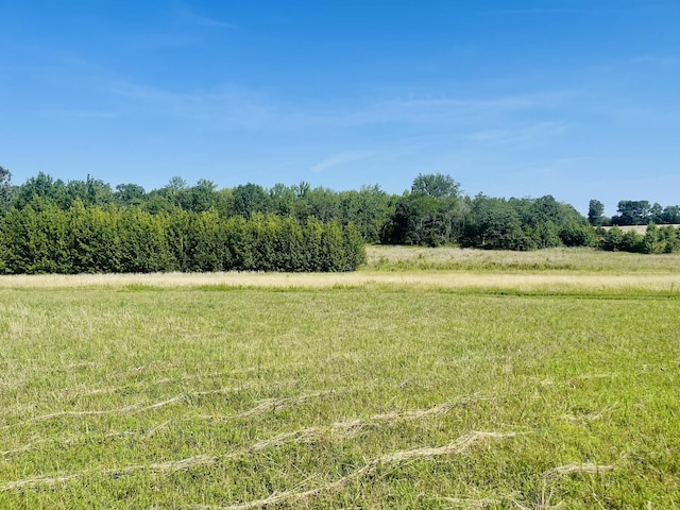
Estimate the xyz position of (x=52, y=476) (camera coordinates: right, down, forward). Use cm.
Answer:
(-271, 209, 412)

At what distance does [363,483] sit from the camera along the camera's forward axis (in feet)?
13.0

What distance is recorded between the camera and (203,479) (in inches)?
159

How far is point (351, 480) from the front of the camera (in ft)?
13.2

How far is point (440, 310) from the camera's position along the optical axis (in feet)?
53.0

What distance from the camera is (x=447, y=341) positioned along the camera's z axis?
10.2 m

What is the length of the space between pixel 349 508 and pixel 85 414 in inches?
155

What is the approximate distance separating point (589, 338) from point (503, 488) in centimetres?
817

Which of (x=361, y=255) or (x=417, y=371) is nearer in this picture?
(x=417, y=371)

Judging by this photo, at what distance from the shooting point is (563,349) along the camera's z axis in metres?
9.43

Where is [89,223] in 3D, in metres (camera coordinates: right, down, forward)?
(-25.38, -3.18, 44.28)

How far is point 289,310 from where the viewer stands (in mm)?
15734

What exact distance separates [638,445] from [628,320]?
10806 mm

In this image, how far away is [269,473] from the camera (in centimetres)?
414

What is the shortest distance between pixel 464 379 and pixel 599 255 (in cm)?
6741

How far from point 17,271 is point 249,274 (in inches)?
956

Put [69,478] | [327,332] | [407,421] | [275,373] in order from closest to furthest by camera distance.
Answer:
[69,478], [407,421], [275,373], [327,332]

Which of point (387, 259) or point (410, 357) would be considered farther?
point (387, 259)

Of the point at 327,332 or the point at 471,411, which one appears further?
the point at 327,332

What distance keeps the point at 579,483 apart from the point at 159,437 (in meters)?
4.32

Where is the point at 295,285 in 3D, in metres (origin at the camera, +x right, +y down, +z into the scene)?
(-2.79, 1.92, 27.62)

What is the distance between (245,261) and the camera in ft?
157

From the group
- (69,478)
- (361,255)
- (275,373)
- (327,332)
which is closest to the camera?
(69,478)
